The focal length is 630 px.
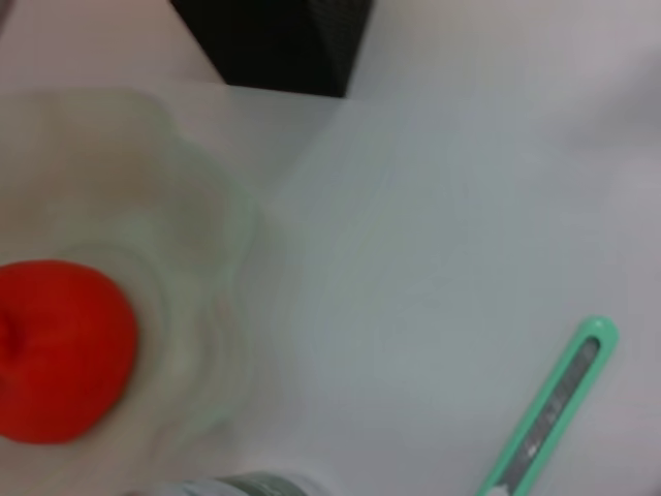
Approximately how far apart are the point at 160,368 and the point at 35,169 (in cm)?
11.9

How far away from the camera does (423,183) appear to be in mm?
303

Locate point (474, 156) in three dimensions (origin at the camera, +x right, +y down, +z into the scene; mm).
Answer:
(72, -45, 301)

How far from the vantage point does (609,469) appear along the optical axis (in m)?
0.25

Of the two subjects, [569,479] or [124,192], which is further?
[124,192]

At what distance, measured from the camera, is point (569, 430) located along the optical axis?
0.26 meters

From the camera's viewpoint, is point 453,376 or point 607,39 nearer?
point 453,376

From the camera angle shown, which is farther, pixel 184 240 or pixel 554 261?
pixel 184 240

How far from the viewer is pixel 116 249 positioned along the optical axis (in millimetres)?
329

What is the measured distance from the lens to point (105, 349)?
28.5cm

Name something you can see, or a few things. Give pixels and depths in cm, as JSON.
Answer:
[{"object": "knife", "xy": [553, 408], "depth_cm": 25.8}]

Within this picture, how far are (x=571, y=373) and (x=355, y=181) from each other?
0.431 ft

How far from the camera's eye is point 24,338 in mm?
267

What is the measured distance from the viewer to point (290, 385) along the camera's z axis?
28.8 cm

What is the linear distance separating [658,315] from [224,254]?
190 millimetres

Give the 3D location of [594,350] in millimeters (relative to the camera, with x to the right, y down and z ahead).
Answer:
(112, 41, 262)

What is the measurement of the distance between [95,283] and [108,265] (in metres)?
0.03

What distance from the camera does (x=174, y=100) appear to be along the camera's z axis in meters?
0.35
